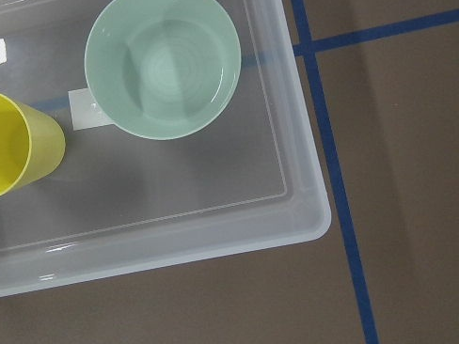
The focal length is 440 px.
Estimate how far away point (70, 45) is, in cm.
38.6
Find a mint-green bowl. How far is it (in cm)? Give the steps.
Location: (162, 59)
Edge pixels: (85, 60), (240, 60)
Span in pixels = 240 - 85 = 155 px
Physical span ≈ 12.0 cm
Distance from the camera = focal length · physical span / span in pixels = 440 · 12.0 / 155 = 34.1 cm
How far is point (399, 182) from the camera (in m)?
0.351
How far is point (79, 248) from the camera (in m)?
0.369
